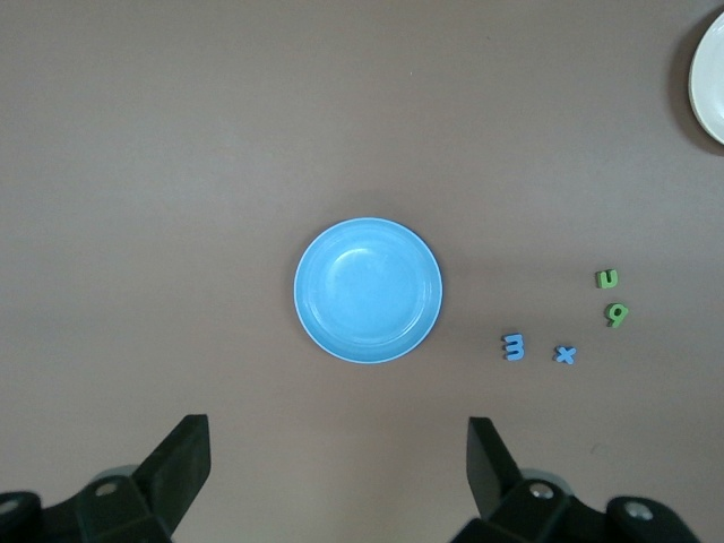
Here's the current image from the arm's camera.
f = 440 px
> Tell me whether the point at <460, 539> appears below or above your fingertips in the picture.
below
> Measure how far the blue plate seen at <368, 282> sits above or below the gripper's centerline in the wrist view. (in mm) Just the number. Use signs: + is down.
-15
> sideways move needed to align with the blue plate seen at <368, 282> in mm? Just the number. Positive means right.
13
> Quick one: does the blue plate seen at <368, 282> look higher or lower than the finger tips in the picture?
higher
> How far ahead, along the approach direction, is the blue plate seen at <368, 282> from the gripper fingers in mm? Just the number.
448
